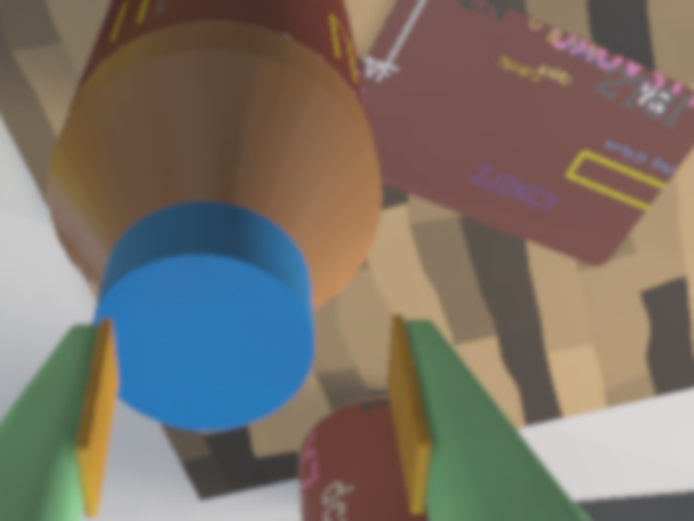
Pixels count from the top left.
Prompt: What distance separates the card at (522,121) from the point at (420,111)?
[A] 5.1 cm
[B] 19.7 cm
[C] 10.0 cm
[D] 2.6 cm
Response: D

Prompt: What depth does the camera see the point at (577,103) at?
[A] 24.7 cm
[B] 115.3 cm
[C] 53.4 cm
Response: A

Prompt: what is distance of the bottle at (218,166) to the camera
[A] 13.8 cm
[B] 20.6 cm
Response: A

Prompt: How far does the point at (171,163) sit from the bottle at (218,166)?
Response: 0.7 cm

